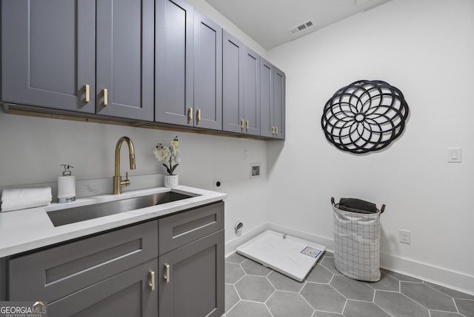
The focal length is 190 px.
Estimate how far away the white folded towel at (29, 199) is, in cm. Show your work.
Edge pixels: (1, 200), (52, 196)
Real span ≈ 25.0 cm
Span in pixels = √((52 - 1)² + (200 - 196)²) = 51 px
Depth = focal length · real span / span in pixels = 190 · 25.0 / 51 = 93.1 cm
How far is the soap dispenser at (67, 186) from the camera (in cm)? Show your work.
Edge pixels: (66, 164), (66, 202)
Real span ≈ 21.2 cm
Span in pixels = 202 - 164 = 38 px
Depth = focal length · real span / span in pixels = 190 · 21.2 / 38 = 106.0 cm
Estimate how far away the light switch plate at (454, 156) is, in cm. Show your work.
Edge pixels: (454, 147), (454, 162)
Real span ≈ 13.1 cm
Span in pixels = 162 - 147 = 15 px
Depth = focal length · real span / span in pixels = 190 · 13.1 / 15 = 165.9 cm
